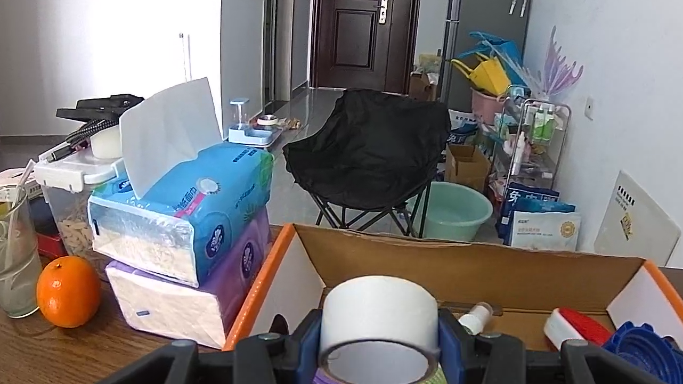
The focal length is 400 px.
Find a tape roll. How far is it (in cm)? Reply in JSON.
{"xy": [378, 323], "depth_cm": 12.1}
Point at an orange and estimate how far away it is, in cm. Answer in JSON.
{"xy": [67, 287], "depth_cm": 24.8}
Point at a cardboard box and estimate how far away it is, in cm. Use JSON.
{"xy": [310, 260], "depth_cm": 32.9}
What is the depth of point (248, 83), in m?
2.806
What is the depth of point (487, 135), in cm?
223.8
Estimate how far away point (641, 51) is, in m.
1.099
